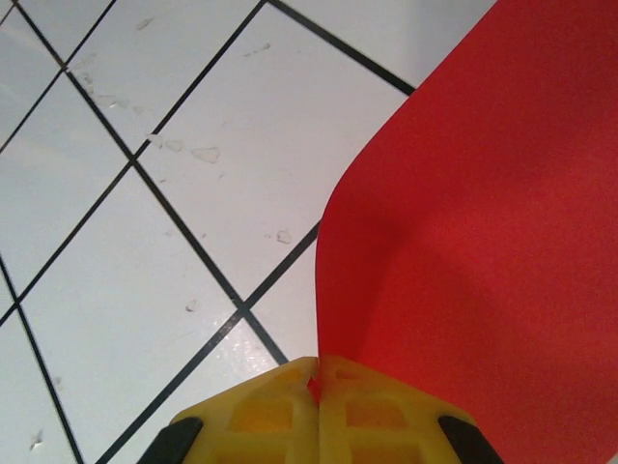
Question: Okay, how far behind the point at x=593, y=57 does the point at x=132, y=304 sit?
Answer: 61 millimetres

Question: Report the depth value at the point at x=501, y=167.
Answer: 110 millimetres

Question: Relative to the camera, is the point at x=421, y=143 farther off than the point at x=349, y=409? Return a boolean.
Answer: true

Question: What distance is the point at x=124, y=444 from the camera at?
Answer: 153 millimetres

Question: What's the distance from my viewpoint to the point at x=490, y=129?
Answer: 113 millimetres

